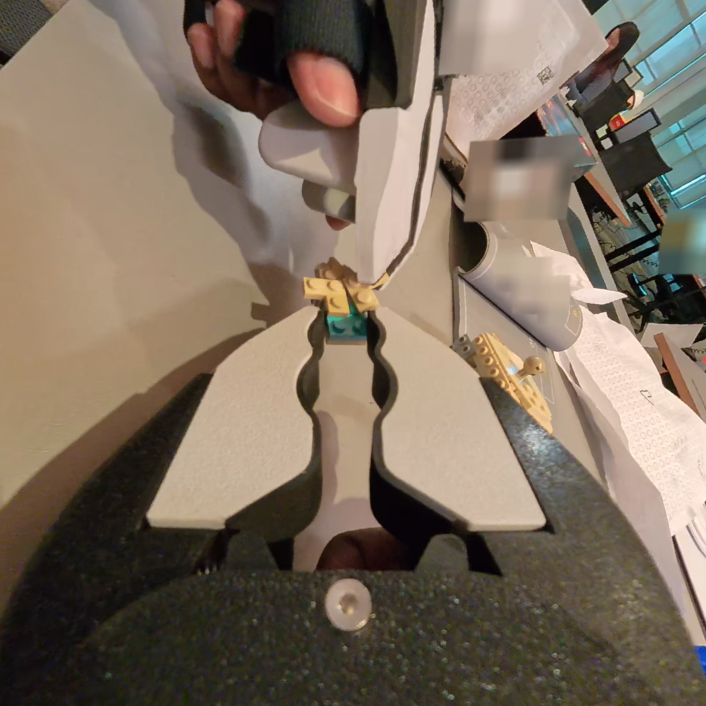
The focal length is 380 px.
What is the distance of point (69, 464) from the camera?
10.9 centimetres

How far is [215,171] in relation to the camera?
18.4cm

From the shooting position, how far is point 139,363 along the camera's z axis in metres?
0.131

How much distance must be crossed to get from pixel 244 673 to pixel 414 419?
0.052m

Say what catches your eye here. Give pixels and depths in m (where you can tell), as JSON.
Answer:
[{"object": "rolled grey sheet", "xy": [514, 273]}, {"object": "small teal brick", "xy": [346, 325], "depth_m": 0.139}, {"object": "grey table", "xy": [62, 228], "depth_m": 0.130}]

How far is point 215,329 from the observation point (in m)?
0.154

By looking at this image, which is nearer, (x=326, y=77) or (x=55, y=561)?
(x=55, y=561)

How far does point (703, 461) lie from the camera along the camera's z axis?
40.7 cm

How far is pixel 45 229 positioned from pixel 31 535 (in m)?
0.095

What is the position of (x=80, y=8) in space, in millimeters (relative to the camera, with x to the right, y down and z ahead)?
(-124, -156, 167)

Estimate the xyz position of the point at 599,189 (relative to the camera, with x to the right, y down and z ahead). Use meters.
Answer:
(1.431, -0.958, 2.227)

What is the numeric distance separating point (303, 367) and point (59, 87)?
159 mm

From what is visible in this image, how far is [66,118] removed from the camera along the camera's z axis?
0.144m

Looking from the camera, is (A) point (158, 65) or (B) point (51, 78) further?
(A) point (158, 65)

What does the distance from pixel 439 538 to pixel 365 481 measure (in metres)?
0.117

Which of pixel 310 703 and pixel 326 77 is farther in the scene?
pixel 326 77

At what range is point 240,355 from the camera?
0.100 metres

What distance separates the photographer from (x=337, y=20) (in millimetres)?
113
